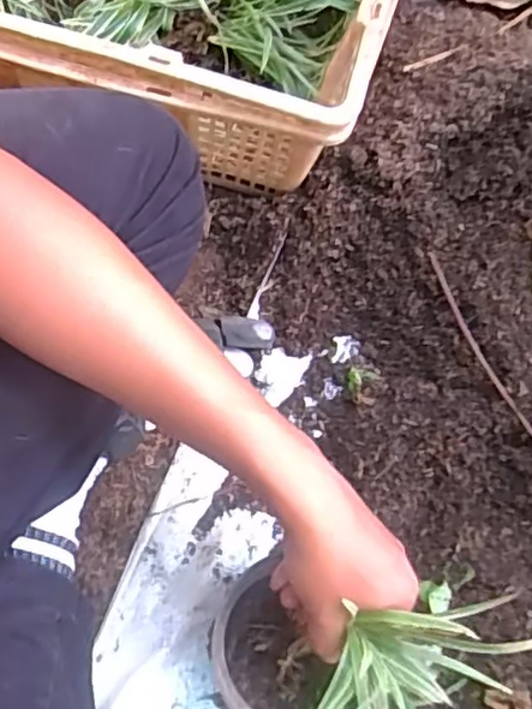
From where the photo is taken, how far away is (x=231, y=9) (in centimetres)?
63.9

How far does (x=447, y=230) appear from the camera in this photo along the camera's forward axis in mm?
642

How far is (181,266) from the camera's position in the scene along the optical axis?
0.483 meters

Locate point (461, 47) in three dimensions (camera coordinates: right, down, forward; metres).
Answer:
(0.190, -0.306, 0.669)

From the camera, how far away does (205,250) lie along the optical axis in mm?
675

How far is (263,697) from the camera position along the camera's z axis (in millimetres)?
522

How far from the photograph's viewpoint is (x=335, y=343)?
0.666 metres

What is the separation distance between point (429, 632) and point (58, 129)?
385 millimetres

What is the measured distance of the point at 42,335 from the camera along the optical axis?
362mm

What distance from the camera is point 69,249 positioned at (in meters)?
0.353

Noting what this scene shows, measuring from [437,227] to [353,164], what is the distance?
0.096 m

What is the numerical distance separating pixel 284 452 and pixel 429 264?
0.307m

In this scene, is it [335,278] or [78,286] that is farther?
[335,278]

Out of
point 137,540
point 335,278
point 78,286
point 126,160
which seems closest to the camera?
point 78,286

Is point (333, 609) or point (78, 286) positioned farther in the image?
point (333, 609)

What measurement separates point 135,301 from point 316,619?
22.7 cm

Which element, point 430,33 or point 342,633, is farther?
point 430,33

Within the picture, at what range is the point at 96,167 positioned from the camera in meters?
0.411

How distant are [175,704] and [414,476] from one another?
0.267 metres

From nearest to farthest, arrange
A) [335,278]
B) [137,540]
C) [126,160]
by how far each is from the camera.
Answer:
[126,160] → [137,540] → [335,278]

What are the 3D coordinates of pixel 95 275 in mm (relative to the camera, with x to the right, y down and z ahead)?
(-93, -44, 358)

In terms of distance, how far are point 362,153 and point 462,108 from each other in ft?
0.338

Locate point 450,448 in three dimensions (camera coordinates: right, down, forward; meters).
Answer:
(0.152, 0.074, 0.612)
